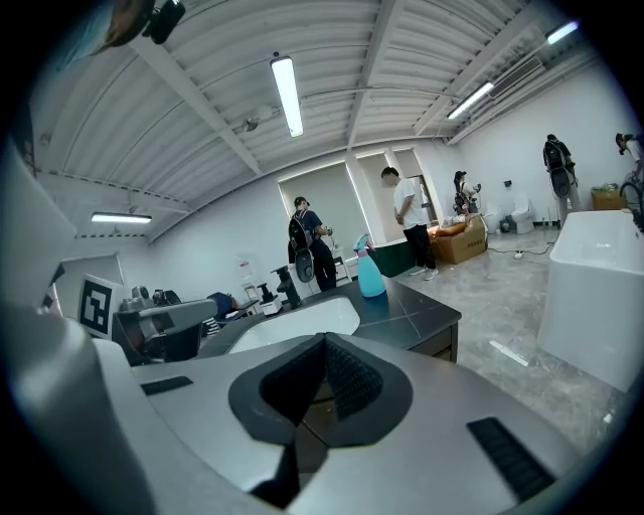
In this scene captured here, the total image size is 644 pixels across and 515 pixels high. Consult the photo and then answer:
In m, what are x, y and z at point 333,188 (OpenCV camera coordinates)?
(0.234, -1.525, 3.201)

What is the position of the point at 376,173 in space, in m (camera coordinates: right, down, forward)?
(1.258, -1.958, 3.184)

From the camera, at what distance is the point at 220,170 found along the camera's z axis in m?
2.340

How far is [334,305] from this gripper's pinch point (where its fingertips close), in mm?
494

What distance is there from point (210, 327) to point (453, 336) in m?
3.215

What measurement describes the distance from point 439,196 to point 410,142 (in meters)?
1.574

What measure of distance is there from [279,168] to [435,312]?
3.407 meters

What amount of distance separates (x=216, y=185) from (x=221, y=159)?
0.842 meters

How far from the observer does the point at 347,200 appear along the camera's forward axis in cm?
324.2

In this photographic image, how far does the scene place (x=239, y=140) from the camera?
186.3 cm

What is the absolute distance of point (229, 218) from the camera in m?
3.027

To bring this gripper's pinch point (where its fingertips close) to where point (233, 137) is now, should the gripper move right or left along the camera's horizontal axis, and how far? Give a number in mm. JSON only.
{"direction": "left", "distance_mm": 1271}

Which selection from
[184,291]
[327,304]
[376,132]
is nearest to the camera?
[327,304]

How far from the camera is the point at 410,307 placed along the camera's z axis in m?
0.350

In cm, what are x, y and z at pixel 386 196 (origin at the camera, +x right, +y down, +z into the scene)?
(147.8, -140.2, 323.0)

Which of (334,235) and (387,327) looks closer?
(387,327)

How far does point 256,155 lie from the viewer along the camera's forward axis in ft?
7.903

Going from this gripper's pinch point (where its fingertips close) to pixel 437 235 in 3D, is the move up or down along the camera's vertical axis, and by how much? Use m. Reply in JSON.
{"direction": "up", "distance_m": 0.420}

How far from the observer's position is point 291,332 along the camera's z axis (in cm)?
52.9

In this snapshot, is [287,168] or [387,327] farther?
[287,168]

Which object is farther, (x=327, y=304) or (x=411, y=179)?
(x=411, y=179)

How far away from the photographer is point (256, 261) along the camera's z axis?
3.126 m

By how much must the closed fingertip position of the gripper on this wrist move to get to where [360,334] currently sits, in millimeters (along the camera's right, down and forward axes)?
(96, 131, 225)

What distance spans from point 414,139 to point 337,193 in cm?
261.6

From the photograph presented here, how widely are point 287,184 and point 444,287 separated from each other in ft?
11.245

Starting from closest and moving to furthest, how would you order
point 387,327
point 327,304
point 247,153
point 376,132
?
point 387,327 < point 327,304 < point 247,153 < point 376,132

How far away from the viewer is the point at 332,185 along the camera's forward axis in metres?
3.193
